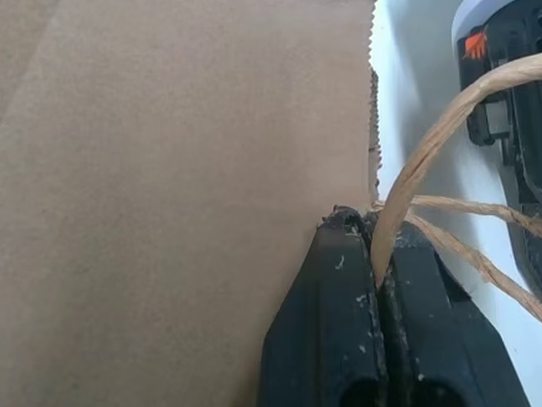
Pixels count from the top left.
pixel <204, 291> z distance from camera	9 cm
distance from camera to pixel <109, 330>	9 cm
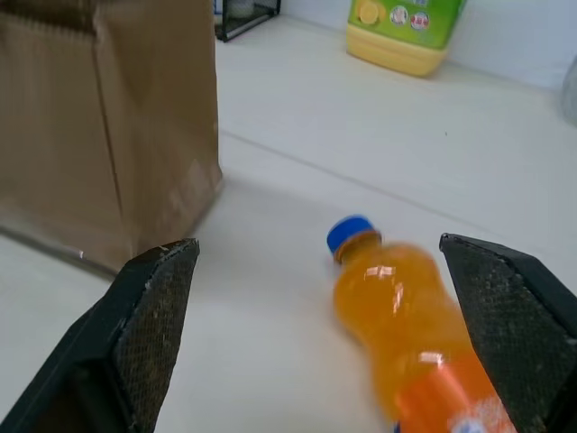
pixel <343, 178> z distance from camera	30 cm
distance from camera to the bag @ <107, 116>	14 cm
